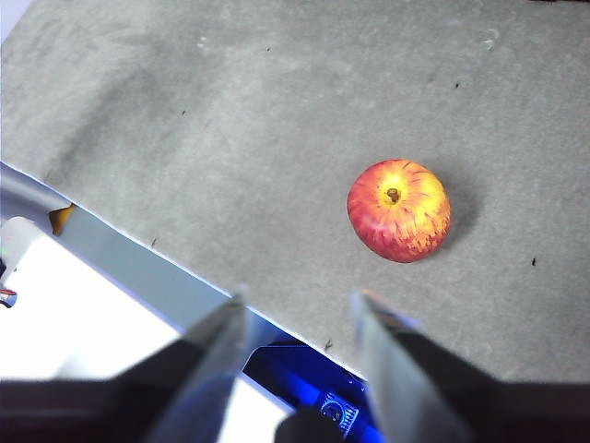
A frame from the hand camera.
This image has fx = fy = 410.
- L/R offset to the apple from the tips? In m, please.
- 0.065 meters to the right
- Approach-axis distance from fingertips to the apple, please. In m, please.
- 0.148 meters
